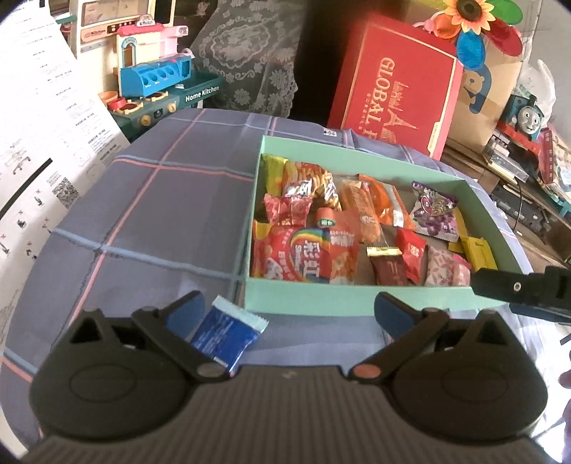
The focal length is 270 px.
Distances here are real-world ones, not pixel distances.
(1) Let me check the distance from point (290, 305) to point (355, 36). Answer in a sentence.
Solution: As the crow flies, point (290, 305) to point (355, 36) is 69.8 centimeters.
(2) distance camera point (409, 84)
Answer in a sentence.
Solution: The camera sees point (409, 84) at a depth of 58.6 centimeters.
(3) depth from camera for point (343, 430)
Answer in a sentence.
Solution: Seen from the camera, point (343, 430) lies at a depth of 4.1 centimeters.
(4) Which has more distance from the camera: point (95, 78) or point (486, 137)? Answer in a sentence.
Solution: Between point (486, 137) and point (95, 78), the one lying at greater depth is point (486, 137).
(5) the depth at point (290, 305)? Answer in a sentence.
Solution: From the lens, point (290, 305) is about 23.3 centimeters away.
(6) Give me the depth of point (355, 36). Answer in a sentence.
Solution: Seen from the camera, point (355, 36) lies at a depth of 56.0 centimeters.
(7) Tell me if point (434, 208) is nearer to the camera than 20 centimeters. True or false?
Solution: False.
